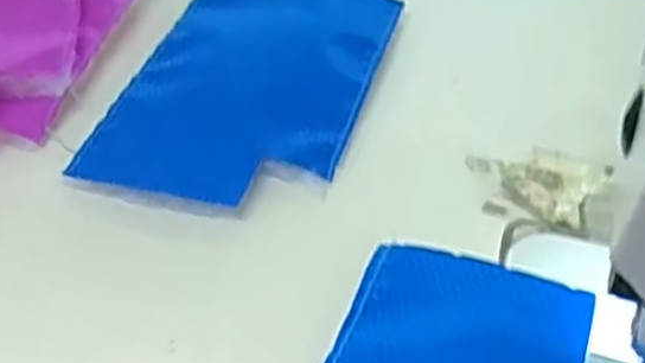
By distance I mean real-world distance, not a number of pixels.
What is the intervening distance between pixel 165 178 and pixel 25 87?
0.316ft

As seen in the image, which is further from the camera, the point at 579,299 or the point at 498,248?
the point at 498,248

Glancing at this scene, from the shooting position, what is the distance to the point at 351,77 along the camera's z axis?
45.9 centimetres

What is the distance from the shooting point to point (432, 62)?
1.603ft

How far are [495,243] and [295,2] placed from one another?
186mm

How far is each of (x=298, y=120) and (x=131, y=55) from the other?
0.12m

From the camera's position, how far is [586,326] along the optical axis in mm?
348

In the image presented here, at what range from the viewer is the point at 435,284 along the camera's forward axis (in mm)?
363

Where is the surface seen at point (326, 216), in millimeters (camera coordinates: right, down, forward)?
(2, 16, 401)

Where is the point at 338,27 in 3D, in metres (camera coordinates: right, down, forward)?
(0.009, -0.084, 0.481)

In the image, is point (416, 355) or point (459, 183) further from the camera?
point (459, 183)

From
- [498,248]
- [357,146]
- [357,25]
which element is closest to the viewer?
[498,248]

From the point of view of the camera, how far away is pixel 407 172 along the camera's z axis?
42.6cm

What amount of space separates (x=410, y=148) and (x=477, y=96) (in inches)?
2.25

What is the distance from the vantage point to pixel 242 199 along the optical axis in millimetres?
405

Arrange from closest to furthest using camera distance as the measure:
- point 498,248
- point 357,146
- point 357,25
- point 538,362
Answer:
point 538,362
point 498,248
point 357,146
point 357,25

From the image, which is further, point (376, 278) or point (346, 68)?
point (346, 68)

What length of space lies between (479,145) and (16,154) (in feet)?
0.75

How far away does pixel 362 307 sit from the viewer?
354 millimetres

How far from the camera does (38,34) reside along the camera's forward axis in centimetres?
46.4

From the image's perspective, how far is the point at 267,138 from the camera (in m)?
0.43

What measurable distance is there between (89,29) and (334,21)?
0.446 ft

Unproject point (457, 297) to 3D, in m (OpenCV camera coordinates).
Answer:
(0.054, 0.047, 0.359)
